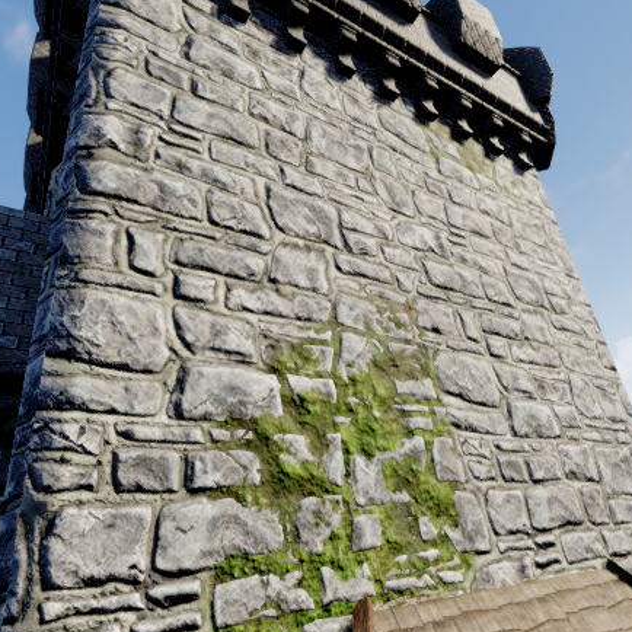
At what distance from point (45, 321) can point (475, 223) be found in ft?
23.4

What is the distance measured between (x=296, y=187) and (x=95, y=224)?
2.74 m

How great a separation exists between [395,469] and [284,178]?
13.1 feet

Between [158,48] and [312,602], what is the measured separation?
669 centimetres

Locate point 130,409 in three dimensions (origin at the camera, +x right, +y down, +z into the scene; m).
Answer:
(-1.56, 0.80, 3.93)

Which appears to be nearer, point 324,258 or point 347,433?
point 347,433

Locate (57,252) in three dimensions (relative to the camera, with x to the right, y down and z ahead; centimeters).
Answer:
(-241, -58, 447)

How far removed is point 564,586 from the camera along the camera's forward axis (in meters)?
5.37

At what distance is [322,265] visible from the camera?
597 cm

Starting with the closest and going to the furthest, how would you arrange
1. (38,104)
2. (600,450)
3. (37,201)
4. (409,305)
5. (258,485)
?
(258,485) < (409,305) < (600,450) < (38,104) < (37,201)

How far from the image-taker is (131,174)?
512 centimetres

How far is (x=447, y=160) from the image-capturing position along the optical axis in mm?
9167

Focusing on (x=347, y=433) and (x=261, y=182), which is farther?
(x=261, y=182)

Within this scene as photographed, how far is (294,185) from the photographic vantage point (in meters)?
6.43

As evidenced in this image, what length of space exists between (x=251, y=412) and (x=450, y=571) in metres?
2.75

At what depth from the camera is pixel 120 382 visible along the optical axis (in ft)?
13.1

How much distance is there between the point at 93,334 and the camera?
13.4ft

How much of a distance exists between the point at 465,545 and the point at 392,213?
4.78 metres

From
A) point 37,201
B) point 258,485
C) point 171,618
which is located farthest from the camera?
point 37,201

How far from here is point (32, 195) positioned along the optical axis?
13.0 meters

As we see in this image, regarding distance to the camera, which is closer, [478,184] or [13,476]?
[13,476]

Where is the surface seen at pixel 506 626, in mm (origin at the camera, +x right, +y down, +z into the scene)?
(1942, 3175, 4504)

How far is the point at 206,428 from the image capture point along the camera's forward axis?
418 cm
